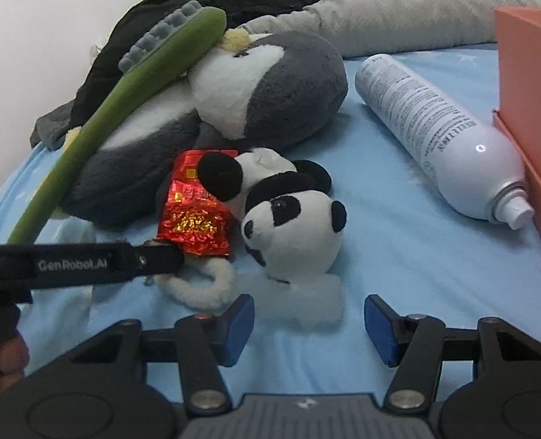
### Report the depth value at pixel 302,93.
26.4 centimeters

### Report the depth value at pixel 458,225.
19.0 centimeters

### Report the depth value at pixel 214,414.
5.5 centimeters

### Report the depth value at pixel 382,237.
20.6 centimeters

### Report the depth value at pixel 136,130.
27.1 centimeters

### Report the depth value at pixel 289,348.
16.8 centimeters

